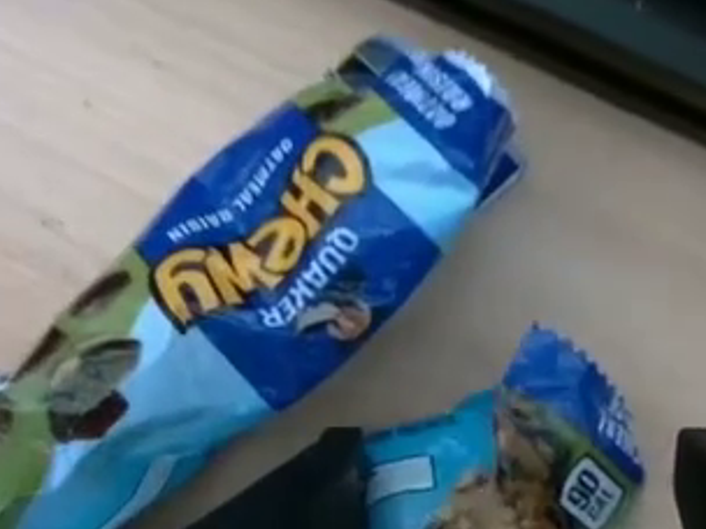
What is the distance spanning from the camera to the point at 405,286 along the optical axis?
94mm

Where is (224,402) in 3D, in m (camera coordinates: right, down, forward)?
(-0.015, 0.017, 0.094)

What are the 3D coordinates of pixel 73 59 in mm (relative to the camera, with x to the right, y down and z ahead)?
(-45, -33, 132)

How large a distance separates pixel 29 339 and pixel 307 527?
7.2 centimetres

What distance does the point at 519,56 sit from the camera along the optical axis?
12.1 cm

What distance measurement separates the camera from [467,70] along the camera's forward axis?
0.319 feet

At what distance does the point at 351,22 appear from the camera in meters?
0.126

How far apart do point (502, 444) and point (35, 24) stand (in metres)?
0.101

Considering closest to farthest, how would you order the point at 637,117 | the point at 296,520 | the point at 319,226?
the point at 296,520 < the point at 319,226 < the point at 637,117

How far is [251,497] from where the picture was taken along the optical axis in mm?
83

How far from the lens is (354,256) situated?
9.4 centimetres

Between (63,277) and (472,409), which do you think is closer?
(472,409)

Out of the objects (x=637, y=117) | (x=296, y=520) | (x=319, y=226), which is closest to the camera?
(x=296, y=520)

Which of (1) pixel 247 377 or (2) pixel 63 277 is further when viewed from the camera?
(2) pixel 63 277

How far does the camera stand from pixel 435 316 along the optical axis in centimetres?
11.9

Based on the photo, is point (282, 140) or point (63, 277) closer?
point (282, 140)

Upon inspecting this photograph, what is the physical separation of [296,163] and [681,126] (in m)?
0.062

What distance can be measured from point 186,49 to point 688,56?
0.078 m

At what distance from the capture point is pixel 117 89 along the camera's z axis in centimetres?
13.0

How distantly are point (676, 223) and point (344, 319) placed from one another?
0.192ft

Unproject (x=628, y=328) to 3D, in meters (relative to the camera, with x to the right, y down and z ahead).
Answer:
(0.044, 0.010, 0.116)

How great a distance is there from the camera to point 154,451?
0.095 meters
